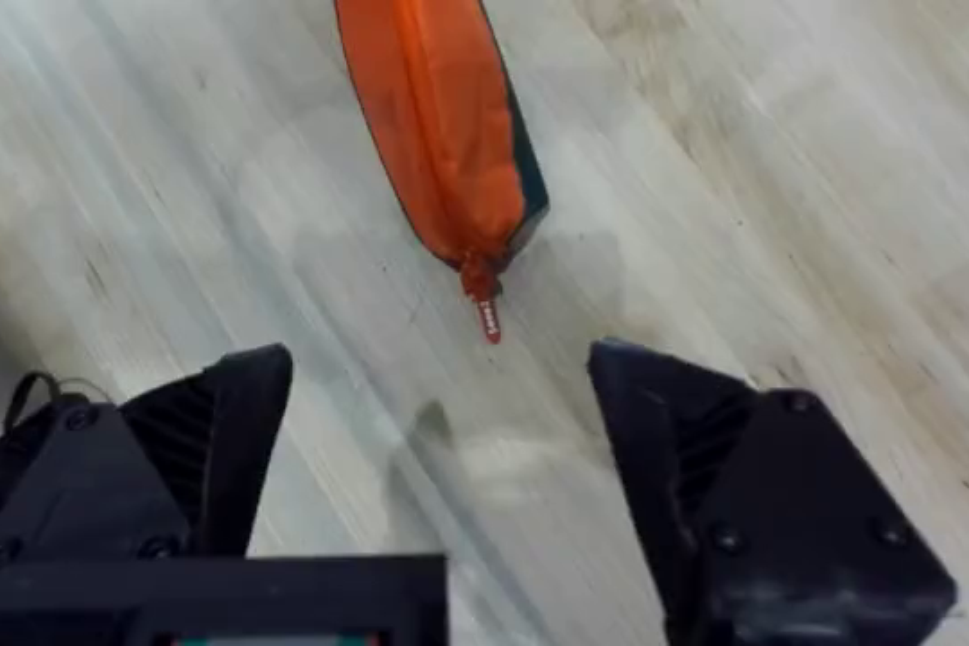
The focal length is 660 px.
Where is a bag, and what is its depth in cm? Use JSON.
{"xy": [438, 108], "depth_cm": 30.4}
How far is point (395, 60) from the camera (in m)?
0.31
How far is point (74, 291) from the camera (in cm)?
41.9
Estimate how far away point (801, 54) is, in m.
0.37
